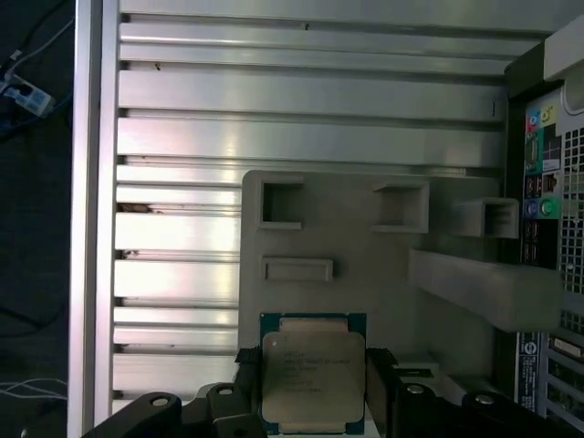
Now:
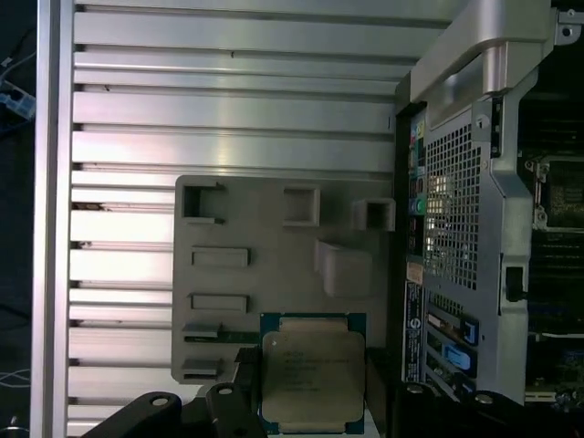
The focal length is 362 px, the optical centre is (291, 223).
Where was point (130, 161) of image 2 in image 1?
[186, 154]
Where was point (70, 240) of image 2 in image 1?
[115, 248]
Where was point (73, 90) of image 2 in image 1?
[118, 69]
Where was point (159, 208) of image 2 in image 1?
[220, 210]
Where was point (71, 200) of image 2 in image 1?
[116, 200]
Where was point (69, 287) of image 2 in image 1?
[114, 305]
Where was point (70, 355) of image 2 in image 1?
[114, 386]
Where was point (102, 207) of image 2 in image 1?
[151, 209]
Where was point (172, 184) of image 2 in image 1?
[238, 182]
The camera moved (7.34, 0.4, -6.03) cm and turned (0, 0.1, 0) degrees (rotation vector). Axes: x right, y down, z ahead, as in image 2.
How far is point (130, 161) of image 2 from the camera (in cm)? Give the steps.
Same point in image 1: (186, 154)
Lens distortion: small
Without the rotation = (186, 154) rotated by (0, -0.1, 0) degrees = (185, 154)
Shift in x = 185 - 130 = 55 px
Pixels from centre = 185 - 291 = -106 px
Depth = (focal length × move right - pixels from centre × move ahead) / shift = (362 × 7.34 - (-106) × (-6.03)) / 55 = (2657.08 - 639.18) / 55 = 2017.9 / 55 = 36.7 cm
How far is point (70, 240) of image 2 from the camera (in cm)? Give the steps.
Same point in image 1: (115, 248)
Lens distortion: small
Without the rotation = (115, 248) rotated by (0, -0.1, 0) degrees = (114, 248)
Shift in x = 114 - 70 = 44 px
Pixels from centre = 114 - 291 = -177 px
Depth = (focal length × move right - pixels from centre × move ahead) / shift = (362 × 7.34 - (-177) × (-6.03)) / 44 = (2657.08 - 1067.31) / 44 = 1589.77 / 44 = 36.1 cm
